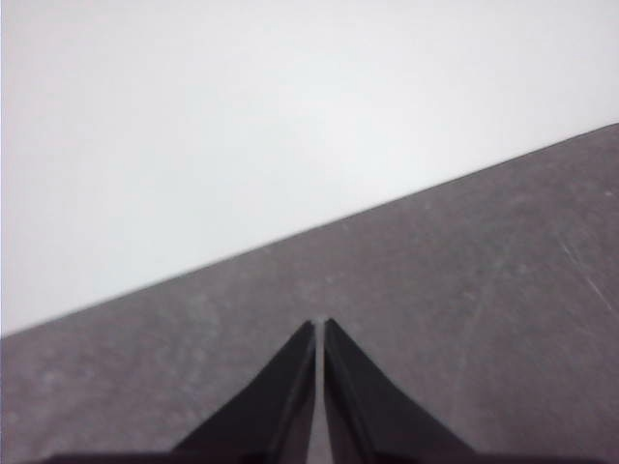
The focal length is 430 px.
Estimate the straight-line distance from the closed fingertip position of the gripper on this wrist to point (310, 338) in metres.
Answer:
0.014

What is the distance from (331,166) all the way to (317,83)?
135mm

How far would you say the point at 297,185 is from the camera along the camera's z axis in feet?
2.434

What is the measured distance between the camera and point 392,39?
2.134 ft

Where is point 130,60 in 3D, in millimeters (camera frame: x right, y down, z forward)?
(-276, -251, 646)

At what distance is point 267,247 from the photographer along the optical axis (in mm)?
779

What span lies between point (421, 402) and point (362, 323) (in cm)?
13.5

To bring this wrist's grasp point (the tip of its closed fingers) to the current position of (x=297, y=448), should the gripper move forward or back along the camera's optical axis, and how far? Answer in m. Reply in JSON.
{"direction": "back", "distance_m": 0.032}

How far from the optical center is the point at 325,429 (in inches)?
14.78

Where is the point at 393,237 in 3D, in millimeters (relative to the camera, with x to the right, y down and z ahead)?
(113, 10, 649)

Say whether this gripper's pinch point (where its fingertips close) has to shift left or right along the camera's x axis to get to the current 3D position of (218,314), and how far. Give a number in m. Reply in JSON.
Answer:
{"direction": "left", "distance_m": 0.142}

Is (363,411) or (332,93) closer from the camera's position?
(363,411)

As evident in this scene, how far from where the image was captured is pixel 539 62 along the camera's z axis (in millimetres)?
672

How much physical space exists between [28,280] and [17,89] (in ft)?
1.132

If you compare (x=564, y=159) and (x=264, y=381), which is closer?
(x=264, y=381)

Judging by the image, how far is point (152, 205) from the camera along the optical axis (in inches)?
29.38

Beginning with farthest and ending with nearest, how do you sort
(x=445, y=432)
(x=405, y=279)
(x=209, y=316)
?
(x=209, y=316) → (x=405, y=279) → (x=445, y=432)

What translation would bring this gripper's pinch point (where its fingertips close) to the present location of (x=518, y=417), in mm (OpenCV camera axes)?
(149, 109, 203)

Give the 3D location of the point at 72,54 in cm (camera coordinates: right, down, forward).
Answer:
(-35.8, -25.7, 63.9)

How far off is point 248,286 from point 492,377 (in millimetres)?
397

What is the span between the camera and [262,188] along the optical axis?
74.2cm

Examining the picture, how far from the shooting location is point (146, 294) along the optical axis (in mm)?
776

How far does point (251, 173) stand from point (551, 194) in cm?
45.3

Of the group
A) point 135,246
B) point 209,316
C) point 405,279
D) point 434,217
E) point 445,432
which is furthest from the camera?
point 135,246

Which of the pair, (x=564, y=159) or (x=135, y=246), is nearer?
(x=564, y=159)

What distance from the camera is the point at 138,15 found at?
0.622 m

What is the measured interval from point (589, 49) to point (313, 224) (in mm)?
509
